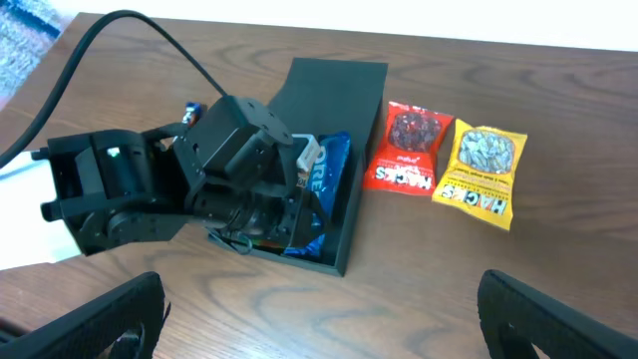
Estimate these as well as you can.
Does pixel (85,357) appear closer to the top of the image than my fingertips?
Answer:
No.
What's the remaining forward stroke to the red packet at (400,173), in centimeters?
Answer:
41 centimeters.
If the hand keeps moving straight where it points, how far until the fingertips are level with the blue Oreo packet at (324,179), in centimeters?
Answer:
33 centimeters.
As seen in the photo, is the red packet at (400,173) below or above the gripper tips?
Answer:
Above.
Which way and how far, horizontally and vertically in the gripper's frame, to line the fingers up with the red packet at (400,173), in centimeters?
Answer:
Right by 13 centimeters and down by 14 centimeters.
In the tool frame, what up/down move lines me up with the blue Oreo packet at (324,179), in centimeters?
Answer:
Down by 12 centimeters.
